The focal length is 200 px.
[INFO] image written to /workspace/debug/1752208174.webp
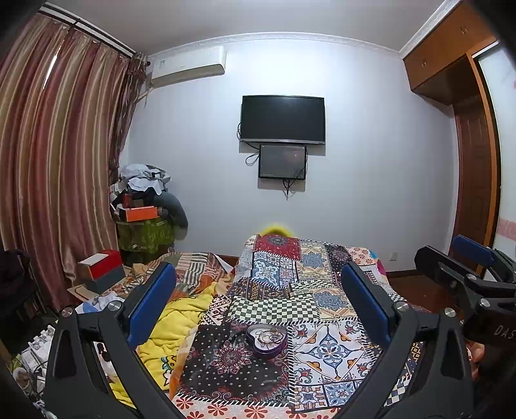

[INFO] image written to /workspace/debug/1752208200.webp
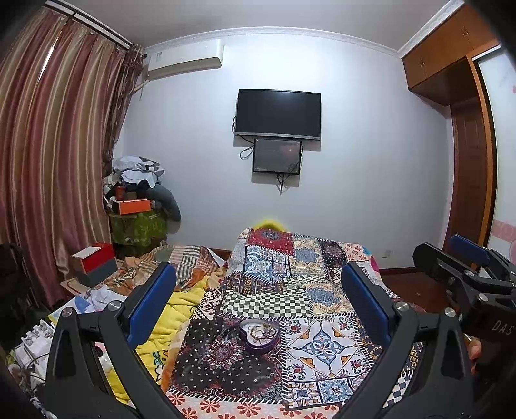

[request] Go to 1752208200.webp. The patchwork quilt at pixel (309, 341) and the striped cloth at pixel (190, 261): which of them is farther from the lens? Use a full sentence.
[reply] Depth comparison of the patchwork quilt at pixel (309, 341) and the striped cloth at pixel (190, 261): the farther is the striped cloth.
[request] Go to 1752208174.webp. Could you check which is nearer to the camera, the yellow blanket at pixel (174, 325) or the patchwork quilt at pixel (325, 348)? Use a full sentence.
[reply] Checking the yellow blanket at pixel (174, 325) against the patchwork quilt at pixel (325, 348), the one with less depth is the patchwork quilt.
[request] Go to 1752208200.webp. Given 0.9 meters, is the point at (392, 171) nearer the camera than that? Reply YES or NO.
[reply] NO
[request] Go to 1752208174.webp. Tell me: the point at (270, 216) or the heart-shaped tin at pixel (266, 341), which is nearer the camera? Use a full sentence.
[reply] From the camera's viewpoint, the closer of the point at (270, 216) and the heart-shaped tin at pixel (266, 341) is the heart-shaped tin at pixel (266, 341).
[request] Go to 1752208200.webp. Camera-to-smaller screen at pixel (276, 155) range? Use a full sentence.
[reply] From the lens, the smaller screen at pixel (276, 155) is about 1.60 meters away.
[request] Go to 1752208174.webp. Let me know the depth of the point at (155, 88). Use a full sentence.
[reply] The distance from the camera to the point at (155, 88) is 1.74 meters.
